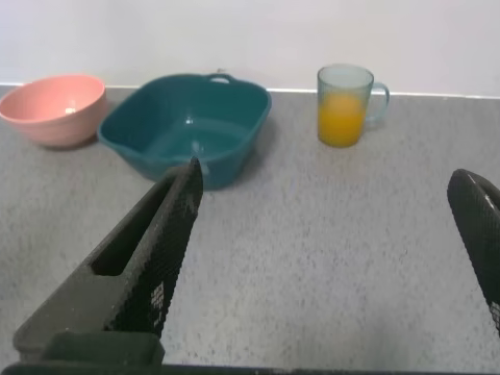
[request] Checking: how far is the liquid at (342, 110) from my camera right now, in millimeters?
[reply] 503 mm
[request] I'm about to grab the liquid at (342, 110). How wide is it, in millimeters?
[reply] 69 mm
